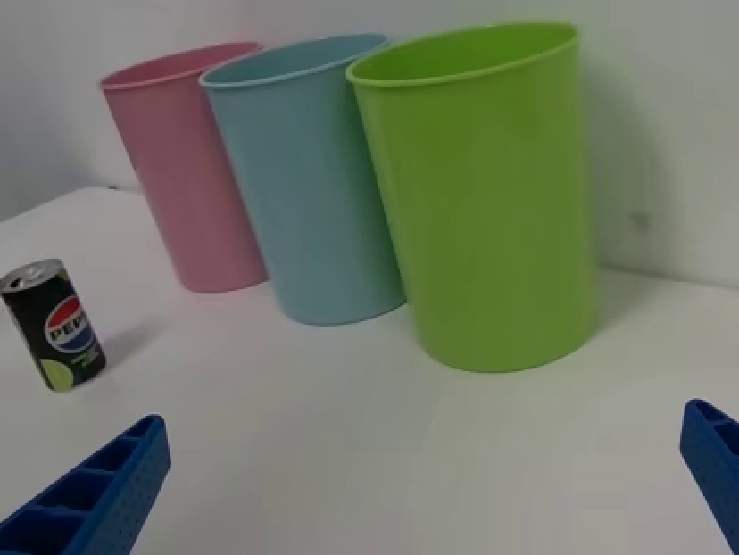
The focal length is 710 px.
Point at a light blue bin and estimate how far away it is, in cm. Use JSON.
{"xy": [295, 143], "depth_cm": 54.0}
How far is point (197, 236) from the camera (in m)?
0.69
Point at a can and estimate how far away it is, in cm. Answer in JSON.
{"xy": [45, 306], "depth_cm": 57.0}
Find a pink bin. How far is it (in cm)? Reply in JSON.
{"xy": [165, 120], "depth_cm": 63.9}
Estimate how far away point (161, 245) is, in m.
0.85
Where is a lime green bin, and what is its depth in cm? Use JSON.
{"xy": [481, 166], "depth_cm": 44.5}
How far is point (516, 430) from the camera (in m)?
0.46
